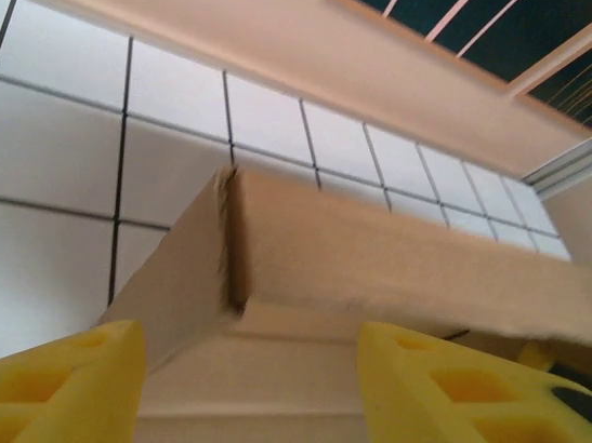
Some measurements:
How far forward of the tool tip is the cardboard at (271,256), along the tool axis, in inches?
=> 1.5
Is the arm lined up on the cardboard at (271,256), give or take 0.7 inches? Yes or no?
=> yes
